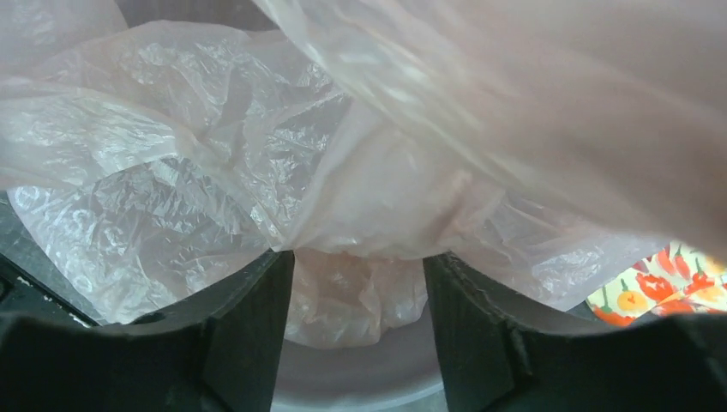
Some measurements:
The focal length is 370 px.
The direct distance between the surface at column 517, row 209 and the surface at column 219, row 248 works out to 5.2 in.
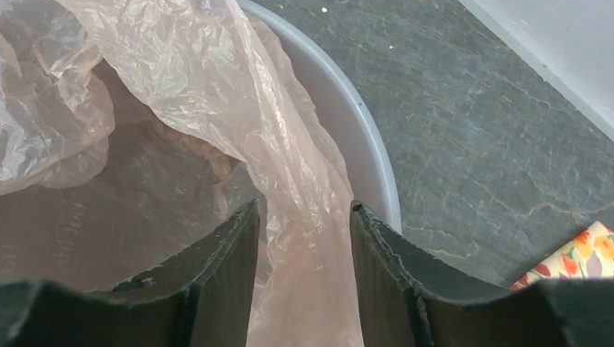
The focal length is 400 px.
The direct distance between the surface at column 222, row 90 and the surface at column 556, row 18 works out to 19.5 in.
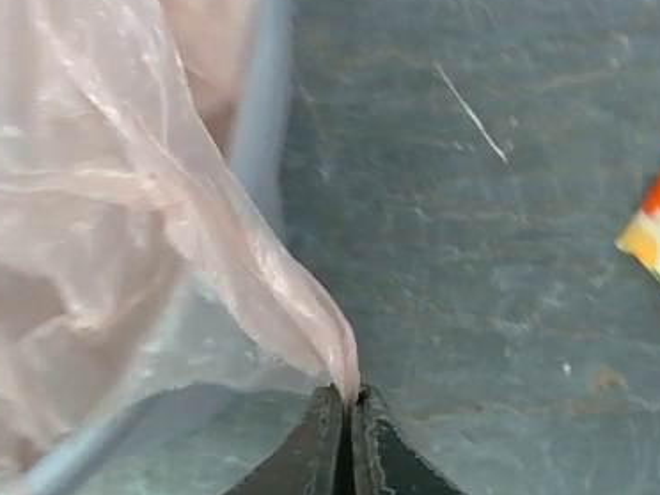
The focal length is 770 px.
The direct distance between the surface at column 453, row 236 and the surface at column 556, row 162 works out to 2.9 in.
